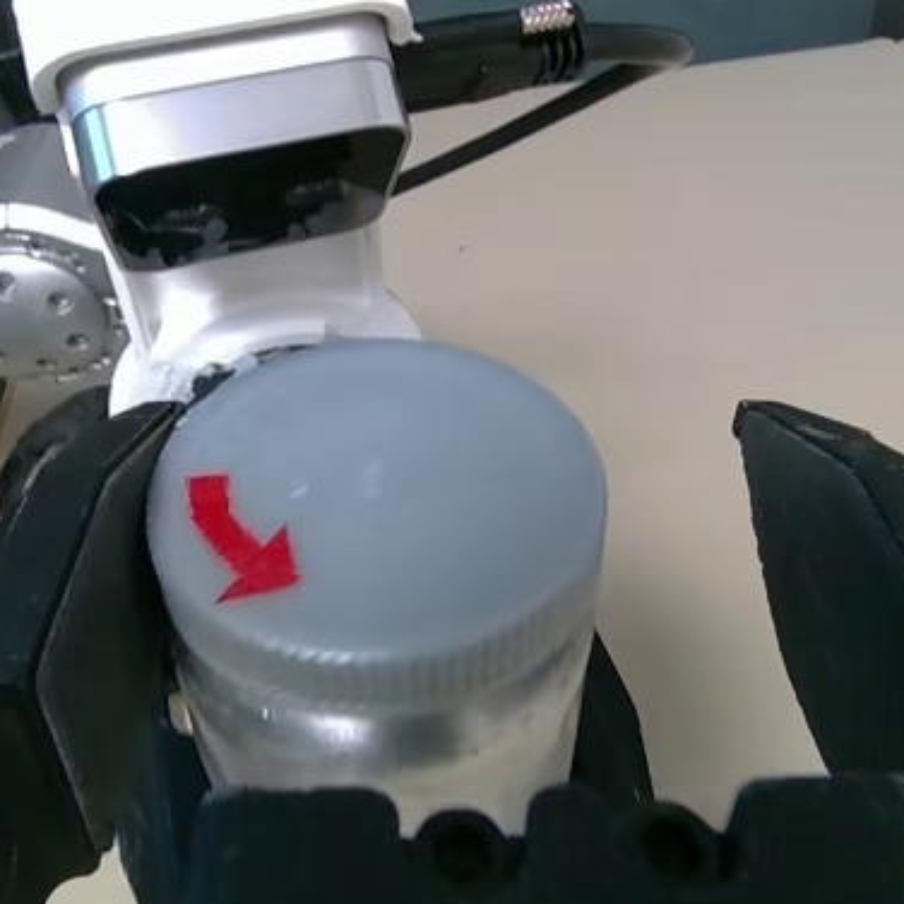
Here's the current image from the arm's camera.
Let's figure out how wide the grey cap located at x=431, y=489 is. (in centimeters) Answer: 5
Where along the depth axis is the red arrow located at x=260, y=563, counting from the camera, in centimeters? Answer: 10
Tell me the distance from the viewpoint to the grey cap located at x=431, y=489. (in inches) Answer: 4
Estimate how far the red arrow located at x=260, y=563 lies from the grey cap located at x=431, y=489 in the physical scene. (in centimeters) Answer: 2
